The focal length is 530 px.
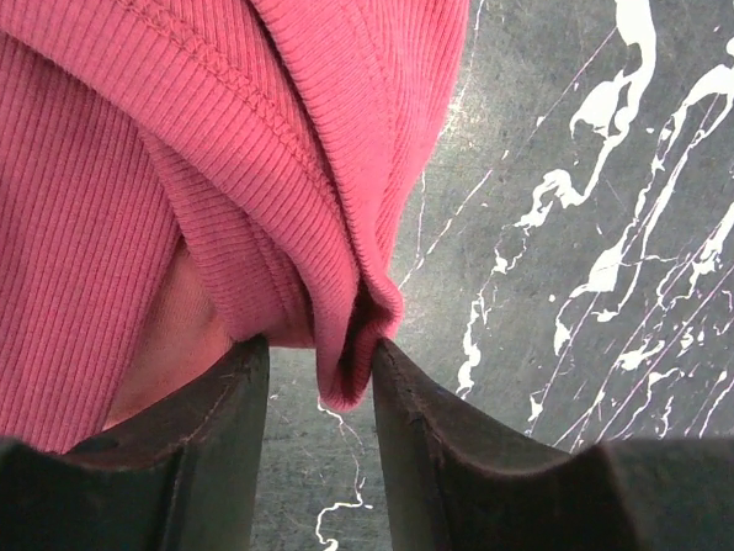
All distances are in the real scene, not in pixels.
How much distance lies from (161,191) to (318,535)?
0.547 feet

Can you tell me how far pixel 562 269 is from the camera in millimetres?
200

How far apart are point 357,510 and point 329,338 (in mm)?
120

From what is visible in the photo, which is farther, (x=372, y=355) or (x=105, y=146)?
(x=372, y=355)

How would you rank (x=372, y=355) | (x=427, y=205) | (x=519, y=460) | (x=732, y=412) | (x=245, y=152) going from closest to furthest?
(x=519, y=460), (x=245, y=152), (x=372, y=355), (x=427, y=205), (x=732, y=412)

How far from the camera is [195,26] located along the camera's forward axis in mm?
88

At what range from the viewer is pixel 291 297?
0.409 ft

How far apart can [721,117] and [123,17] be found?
7.82 inches

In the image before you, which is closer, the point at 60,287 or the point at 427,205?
the point at 60,287

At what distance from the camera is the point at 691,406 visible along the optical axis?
254mm

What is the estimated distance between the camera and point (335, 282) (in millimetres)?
117

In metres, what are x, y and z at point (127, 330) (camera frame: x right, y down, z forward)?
(-0.050, 0.012, 0.108)

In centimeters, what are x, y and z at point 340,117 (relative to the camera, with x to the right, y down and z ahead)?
(-0.5, -3.1, 10.4)

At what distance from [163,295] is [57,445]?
1.48 inches

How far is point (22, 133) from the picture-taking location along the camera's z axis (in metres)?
0.093

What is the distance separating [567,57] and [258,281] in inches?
4.73

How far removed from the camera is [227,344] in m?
0.133

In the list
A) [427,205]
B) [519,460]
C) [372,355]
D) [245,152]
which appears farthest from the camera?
[427,205]

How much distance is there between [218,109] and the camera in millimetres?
90

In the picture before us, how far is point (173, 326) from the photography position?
0.119 m

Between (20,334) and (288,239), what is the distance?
0.056 metres

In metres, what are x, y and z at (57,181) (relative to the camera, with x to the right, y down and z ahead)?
(-0.059, -0.018, 0.097)

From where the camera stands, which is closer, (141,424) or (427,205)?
(141,424)
